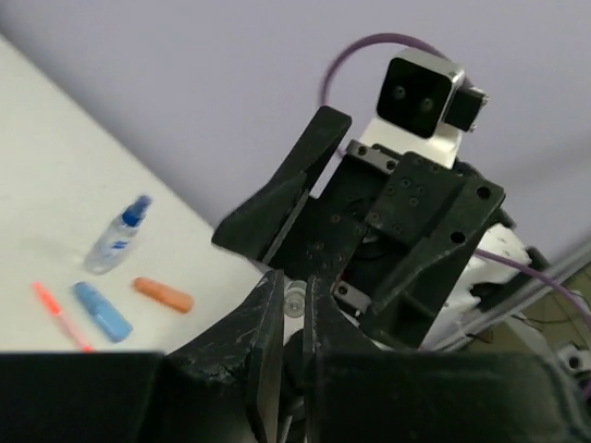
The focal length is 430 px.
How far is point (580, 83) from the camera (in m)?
0.63
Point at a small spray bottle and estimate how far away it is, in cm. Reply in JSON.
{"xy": [108, 254], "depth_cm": 51.5}
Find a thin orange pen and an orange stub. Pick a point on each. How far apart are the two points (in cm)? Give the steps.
Thin orange pen: pixel (49, 303), depth ≈ 46.3 cm
Orange stub: pixel (158, 292), depth ≈ 57.5 cm
Gap in the image plane ≈ 8.0 cm
Depth gap = 57.5 - 46.3 = 11.2 cm
Total distance = sqrt(gap in the image plane^2 + depth gap^2) = sqrt(8.0^2 + 11.2^2) = 13.8 cm
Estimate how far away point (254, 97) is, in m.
0.72
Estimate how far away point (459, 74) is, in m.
0.25
